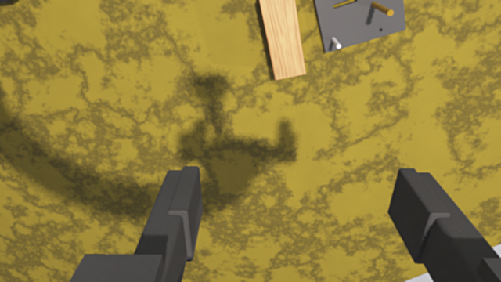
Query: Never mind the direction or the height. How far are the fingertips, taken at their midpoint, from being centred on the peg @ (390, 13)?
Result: 12.1cm
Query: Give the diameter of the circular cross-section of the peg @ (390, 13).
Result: 0.6cm
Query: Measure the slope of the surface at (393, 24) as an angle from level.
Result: 0°
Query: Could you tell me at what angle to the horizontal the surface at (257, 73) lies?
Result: 0°
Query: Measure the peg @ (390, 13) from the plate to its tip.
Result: 6.0cm
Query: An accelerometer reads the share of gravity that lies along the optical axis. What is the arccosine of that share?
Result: 30°
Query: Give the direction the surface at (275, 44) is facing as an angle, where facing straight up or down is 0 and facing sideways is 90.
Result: 0°
